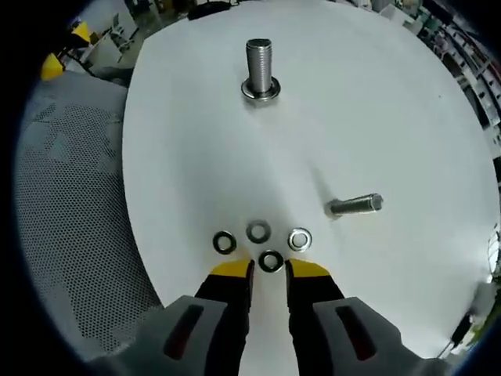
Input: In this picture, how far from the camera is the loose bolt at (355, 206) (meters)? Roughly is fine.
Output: 0.09
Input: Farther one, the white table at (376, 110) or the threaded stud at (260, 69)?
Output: white table
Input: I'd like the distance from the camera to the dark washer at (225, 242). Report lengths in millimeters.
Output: 127
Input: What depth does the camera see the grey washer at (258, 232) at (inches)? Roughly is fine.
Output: 5
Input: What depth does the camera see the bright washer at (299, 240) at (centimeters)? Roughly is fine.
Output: 13
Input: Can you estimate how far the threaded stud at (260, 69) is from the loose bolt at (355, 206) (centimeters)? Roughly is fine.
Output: 12
